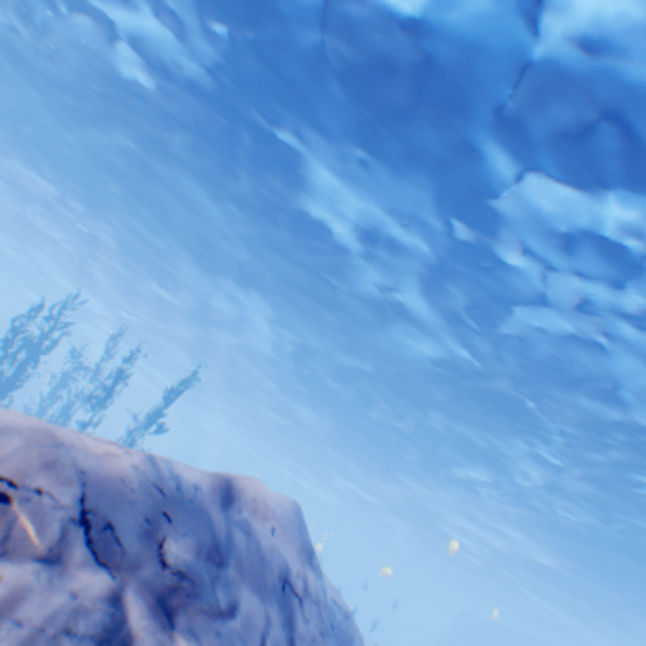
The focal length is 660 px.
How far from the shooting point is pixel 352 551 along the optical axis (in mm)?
78037

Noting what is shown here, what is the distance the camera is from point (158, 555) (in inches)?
168

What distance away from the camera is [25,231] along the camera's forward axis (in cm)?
3447

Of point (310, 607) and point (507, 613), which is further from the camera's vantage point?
point (507, 613)

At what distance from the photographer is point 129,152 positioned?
19.2 meters

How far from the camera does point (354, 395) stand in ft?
89.4

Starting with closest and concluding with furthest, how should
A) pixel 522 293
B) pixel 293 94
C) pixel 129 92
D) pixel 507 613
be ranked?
1. pixel 293 94
2. pixel 522 293
3. pixel 129 92
4. pixel 507 613

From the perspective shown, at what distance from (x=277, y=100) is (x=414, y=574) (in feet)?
193

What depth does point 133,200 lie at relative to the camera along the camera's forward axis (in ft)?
72.9

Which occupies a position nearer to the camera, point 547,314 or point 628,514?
point 547,314

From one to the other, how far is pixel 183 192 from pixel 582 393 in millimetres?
12247

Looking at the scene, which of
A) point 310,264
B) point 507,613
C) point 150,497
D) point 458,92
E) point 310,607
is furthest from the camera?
point 507,613

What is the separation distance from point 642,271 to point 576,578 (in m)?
24.9

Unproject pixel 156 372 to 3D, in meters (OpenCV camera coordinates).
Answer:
(-12.56, 3.67, 49.18)

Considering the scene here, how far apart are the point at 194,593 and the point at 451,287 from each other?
41.4 feet

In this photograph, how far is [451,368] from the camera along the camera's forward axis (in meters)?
19.8

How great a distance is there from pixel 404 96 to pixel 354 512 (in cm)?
4532

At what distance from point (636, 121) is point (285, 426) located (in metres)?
32.4

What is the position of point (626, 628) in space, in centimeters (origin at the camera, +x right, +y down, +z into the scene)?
(1531, 1549, 3531)

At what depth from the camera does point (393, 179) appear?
13.5 meters

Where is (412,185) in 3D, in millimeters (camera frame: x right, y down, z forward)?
(1751, -2771, 13387)

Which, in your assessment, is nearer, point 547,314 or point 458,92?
point 458,92

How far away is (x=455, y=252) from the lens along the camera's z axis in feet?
47.8
